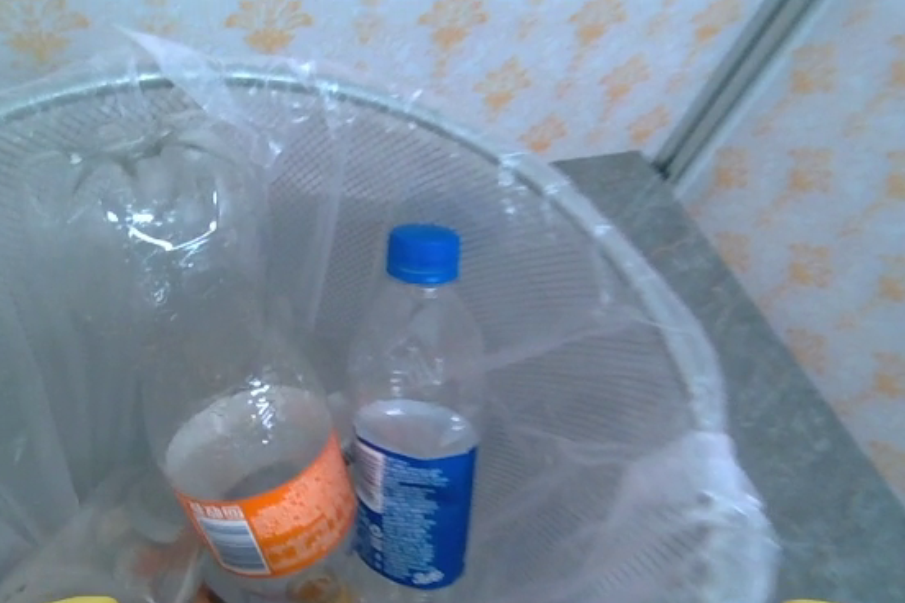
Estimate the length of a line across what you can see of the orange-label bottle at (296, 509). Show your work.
Real span: about 6.2 cm
Endpoints: (207, 543), (352, 489)
Span in the image = sqrt((352 - 207)^2 + (543 - 489)^2) = 155 px
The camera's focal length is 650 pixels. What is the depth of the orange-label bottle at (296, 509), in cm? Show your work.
Depth = focal length * real span / span in the image = 650 * 6.2 / 155 = 26.0 cm
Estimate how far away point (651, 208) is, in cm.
69.9
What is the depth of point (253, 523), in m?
0.247
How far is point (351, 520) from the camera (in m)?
0.289
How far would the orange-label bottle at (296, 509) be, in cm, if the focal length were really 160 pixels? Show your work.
Depth = focal length * real span / span in the image = 160 * 6.2 / 155 = 6.4 cm
